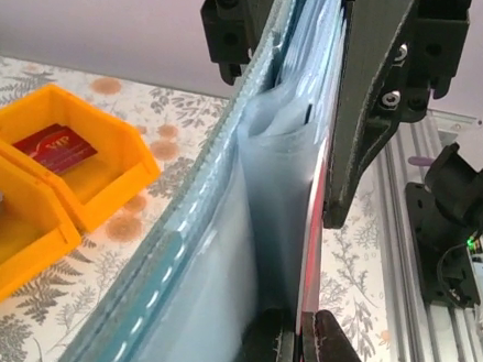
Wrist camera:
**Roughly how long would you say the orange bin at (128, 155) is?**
183 millimeters

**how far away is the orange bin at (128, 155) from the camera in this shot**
587 millimeters

